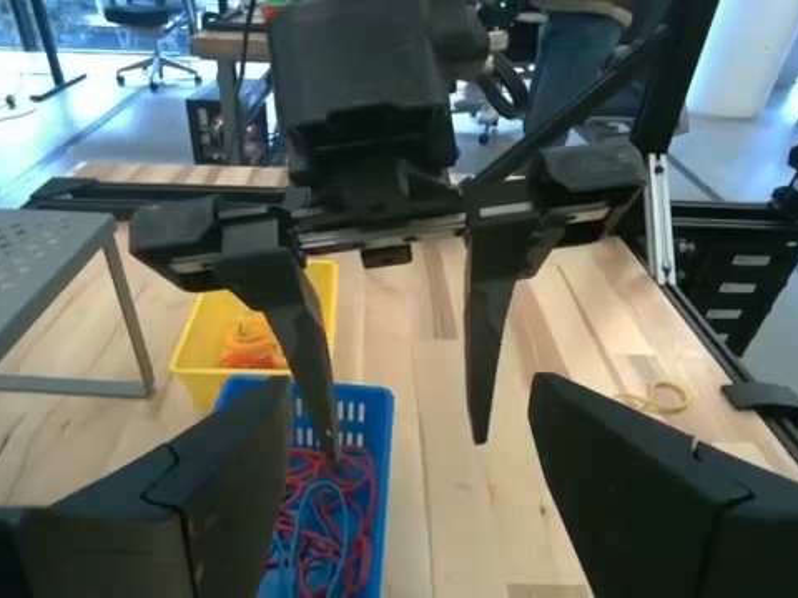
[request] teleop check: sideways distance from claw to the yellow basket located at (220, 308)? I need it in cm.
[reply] Left: 14.0 cm
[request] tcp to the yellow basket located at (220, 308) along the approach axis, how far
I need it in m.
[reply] Roughly 0.340 m
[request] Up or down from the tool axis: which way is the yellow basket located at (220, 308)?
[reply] Down
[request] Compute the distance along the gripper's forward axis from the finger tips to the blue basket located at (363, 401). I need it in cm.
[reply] Roughly 22.0 cm
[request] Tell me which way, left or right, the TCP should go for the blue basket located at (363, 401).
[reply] Left
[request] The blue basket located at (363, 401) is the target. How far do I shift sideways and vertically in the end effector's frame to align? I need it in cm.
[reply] Left: 1.5 cm, down: 12.9 cm
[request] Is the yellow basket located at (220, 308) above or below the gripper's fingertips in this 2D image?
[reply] Above
